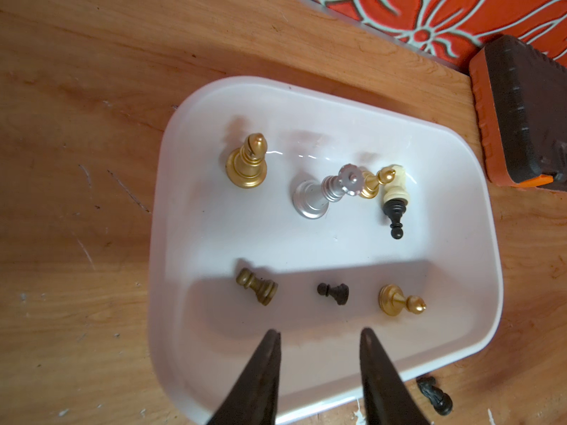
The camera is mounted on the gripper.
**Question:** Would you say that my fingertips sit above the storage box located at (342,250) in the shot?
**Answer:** No.

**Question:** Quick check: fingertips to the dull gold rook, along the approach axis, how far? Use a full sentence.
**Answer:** The fingertips would come level with the dull gold rook after a forward move of 0.061 m.

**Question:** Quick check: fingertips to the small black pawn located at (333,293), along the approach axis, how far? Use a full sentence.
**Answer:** The fingertips would come level with the small black pawn located at (333,293) after a forward move of 0.077 m.

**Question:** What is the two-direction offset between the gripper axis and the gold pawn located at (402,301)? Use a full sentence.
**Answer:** To center the gold pawn located at (402,301) on the tool axis, the gripper moves 0.072 m right and 0.074 m down.

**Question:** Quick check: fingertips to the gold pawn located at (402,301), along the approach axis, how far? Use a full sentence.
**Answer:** The fingertips would come level with the gold pawn located at (402,301) after a forward move of 0.086 m.

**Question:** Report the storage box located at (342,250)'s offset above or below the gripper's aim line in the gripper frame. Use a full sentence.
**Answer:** The TCP, moving up or down in gripper coordinates to center on the storage box located at (342,250), needs to go 0.039 m down.

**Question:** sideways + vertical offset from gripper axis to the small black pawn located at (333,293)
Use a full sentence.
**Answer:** In gripper coordinates, pointing the fingers straight at the small black pawn located at (333,293) calls for a shift of 0.012 m right and 0.055 m down.

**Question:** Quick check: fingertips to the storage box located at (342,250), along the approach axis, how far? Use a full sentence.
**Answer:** The fingertips would come level with the storage box after a forward move of 0.106 m.

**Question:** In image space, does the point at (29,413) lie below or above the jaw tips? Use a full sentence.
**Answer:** In the photo, the point at (29,413) is below the jaw tips.

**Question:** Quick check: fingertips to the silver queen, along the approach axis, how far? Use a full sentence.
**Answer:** The fingertips would come level with the silver queen after a forward move of 0.085 m.

